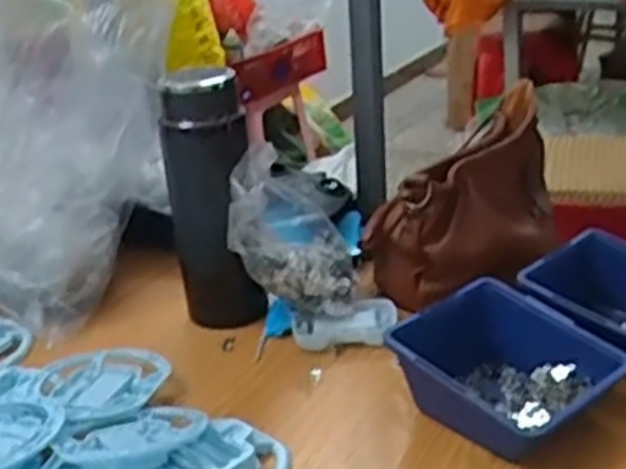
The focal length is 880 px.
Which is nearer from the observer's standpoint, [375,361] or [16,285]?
[375,361]

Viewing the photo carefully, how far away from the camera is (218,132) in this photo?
72.0 centimetres

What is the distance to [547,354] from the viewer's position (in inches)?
25.68

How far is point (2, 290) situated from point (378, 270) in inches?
13.46

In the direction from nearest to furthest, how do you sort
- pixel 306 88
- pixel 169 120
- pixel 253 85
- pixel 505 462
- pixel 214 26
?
pixel 505 462
pixel 169 120
pixel 214 26
pixel 253 85
pixel 306 88

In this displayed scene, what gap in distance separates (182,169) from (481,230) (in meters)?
0.26

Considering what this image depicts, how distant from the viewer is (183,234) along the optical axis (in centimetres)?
77.2

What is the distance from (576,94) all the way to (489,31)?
323mm

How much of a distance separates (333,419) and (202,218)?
211mm

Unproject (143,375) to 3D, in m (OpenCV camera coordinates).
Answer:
(-0.132, 0.110, 0.699)

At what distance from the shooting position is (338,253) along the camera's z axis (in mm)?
782

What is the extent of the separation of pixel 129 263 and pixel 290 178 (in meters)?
0.19

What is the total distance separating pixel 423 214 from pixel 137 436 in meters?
0.28

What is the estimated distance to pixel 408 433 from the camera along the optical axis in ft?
2.08

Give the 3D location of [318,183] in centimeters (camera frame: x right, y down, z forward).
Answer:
(0.5, -5.2, 91.0)

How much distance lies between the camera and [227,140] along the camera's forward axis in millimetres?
724

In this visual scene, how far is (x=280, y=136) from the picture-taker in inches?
97.58

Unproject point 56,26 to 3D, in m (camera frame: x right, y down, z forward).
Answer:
(-0.223, -0.181, 0.775)

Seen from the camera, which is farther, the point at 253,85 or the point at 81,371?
the point at 253,85

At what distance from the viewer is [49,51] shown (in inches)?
30.96

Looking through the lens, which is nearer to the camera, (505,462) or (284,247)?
(505,462)

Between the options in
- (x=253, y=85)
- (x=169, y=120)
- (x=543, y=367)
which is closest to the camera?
(x=543, y=367)

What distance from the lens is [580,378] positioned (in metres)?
0.62
